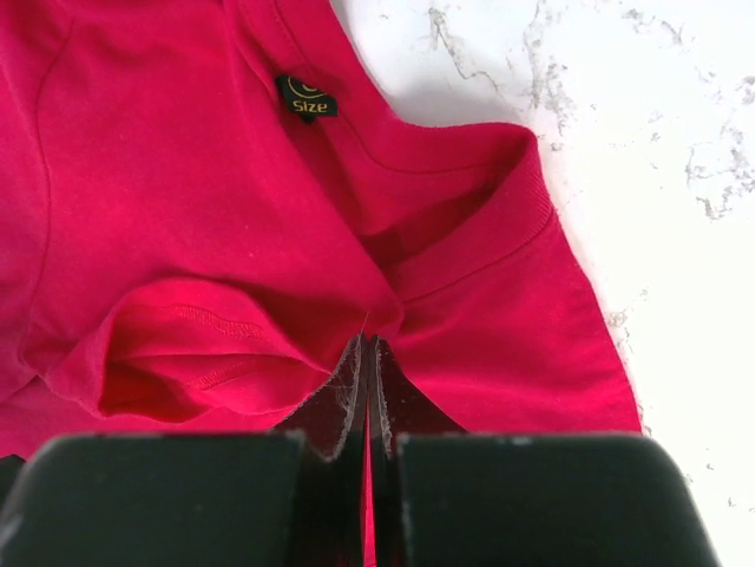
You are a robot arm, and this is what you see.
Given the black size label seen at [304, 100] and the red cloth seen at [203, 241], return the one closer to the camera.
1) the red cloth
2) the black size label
2)
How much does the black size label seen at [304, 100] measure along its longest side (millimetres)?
18 millimetres
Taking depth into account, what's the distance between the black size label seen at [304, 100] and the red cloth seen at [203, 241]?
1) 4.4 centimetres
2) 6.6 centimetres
2)
